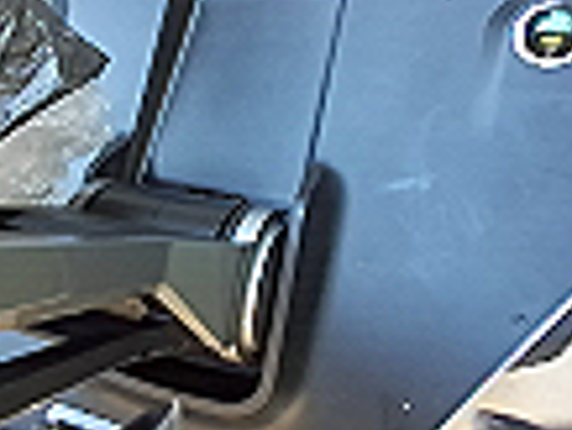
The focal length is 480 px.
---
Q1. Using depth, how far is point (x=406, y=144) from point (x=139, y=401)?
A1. 31.7 centimeters

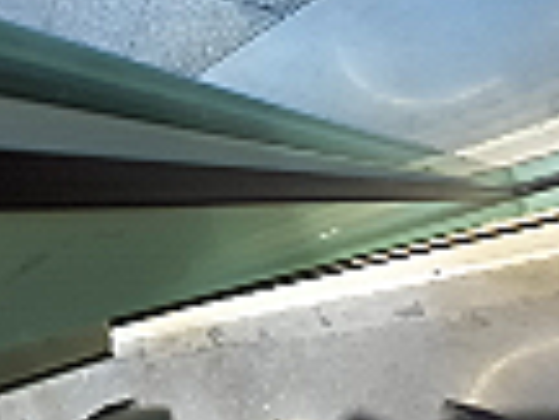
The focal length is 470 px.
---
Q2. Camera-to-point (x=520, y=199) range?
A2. 64.8 centimeters

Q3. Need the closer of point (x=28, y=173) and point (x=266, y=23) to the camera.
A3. Point (x=28, y=173)

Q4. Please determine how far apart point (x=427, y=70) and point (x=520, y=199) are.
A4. 40.8 centimeters

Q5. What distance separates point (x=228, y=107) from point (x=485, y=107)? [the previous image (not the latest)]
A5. 23.5 centimeters

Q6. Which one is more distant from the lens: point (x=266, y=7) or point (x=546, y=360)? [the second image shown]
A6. Point (x=266, y=7)

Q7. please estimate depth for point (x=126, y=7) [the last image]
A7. 113.6 centimeters

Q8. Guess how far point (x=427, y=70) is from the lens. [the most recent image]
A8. 95.8 centimeters

